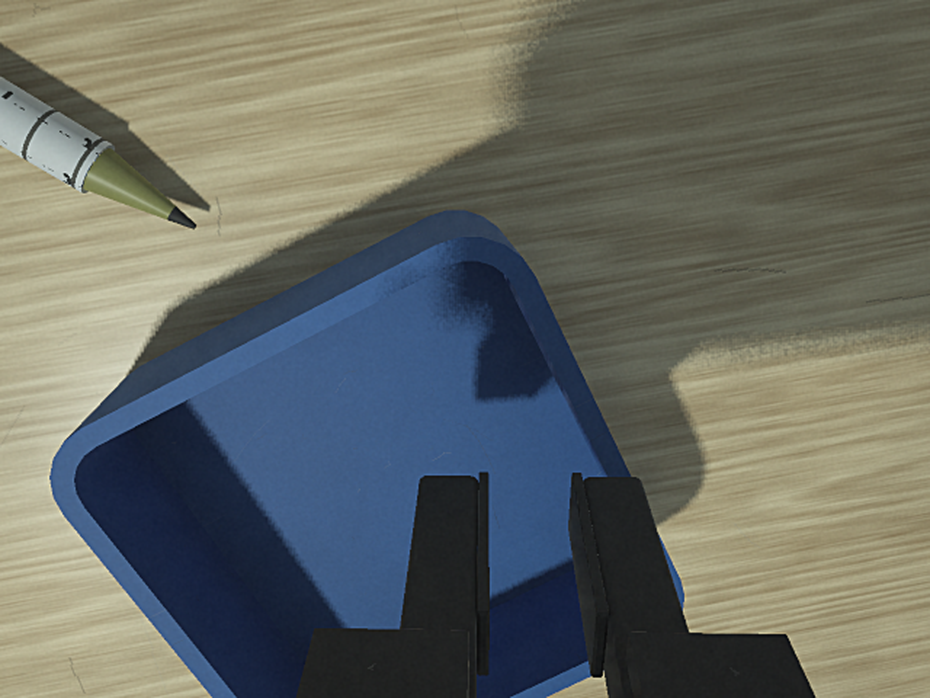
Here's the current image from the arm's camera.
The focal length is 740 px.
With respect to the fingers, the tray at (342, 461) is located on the left.
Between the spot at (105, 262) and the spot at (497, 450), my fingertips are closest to the spot at (497, 450).
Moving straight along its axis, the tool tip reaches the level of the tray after 0.029 m.
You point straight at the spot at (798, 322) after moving 0.068 m right and 0.018 m up.
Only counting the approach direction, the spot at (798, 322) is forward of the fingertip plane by 0.049 m.
